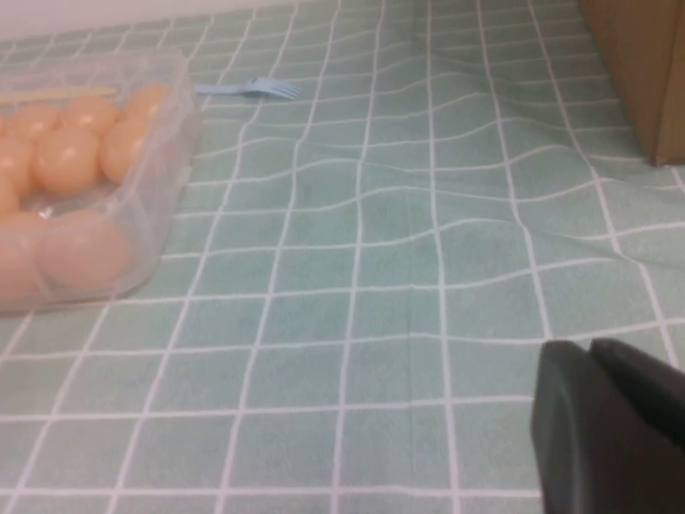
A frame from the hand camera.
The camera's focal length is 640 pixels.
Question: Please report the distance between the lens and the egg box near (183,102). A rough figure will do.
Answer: Around 45cm

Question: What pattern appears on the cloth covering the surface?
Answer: A grid of pale lines

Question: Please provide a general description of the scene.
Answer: A green cloth with pale grid lines covers a surface and is slightly wrinkled. A clear container of rounded orange items stands on the left, with a light blue fork lying just beyond it. A brown object is partly visible at the upper right, and dark gripper parts appear at the lower right.

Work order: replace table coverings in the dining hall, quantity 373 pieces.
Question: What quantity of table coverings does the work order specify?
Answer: 373 pieces

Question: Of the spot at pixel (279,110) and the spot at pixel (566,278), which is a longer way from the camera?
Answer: The spot at pixel (279,110)

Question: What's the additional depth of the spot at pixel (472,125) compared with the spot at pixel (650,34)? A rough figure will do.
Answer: Around 7cm

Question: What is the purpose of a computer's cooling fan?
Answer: It moves air through the computer to carry heat away from its components.

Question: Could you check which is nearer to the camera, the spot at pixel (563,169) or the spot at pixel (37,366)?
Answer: The spot at pixel (37,366)

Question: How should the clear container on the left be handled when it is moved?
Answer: It should be lifted gently and kept level so that the rounded items inside do not roll or knock together.

